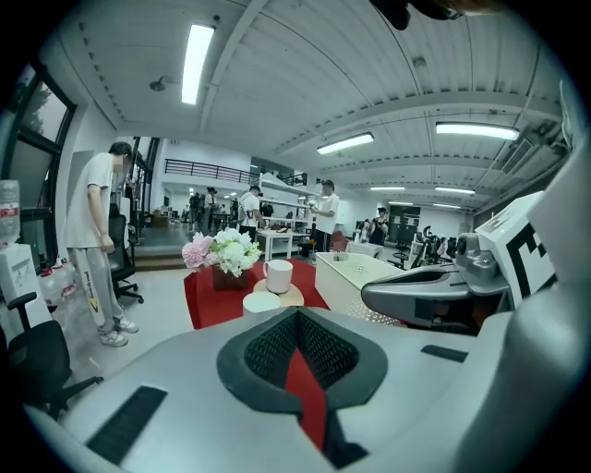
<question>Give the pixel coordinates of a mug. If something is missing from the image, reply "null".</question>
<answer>column 278, row 274</answer>
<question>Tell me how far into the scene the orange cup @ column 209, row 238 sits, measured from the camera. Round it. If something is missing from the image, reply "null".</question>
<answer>null</answer>
